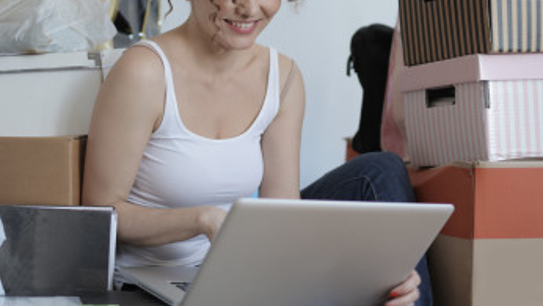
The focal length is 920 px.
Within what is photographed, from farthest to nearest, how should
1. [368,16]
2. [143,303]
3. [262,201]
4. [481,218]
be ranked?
[368,16] → [481,218] → [143,303] → [262,201]

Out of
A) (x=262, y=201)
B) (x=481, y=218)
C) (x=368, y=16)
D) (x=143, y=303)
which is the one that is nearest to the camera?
(x=262, y=201)

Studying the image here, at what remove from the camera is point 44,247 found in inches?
50.7

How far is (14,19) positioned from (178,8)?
0.91 meters

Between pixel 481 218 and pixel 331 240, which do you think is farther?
pixel 481 218

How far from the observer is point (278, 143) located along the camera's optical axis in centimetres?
149

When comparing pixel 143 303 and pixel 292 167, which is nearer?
pixel 143 303

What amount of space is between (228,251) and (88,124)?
489 millimetres

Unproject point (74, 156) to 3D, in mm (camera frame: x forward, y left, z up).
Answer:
(1350, 291, -5)

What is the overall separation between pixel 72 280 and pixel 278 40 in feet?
3.89

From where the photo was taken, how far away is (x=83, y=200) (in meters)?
1.36

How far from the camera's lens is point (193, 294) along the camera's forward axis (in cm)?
110

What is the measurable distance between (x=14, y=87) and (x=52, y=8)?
0.56 feet

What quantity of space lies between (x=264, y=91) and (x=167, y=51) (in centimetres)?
18

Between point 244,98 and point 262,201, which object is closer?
point 262,201

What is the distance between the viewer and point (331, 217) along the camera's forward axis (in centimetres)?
103

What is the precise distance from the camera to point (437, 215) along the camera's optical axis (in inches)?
43.1

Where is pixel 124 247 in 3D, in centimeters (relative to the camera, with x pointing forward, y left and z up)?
(139, 22, -14)

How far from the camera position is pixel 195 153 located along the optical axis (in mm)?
1377

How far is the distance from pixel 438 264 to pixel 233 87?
420 mm

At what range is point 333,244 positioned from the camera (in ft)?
3.54

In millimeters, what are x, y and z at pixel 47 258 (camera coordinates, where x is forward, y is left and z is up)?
(1284, 313, -147)

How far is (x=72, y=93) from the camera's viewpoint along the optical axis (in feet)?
4.64
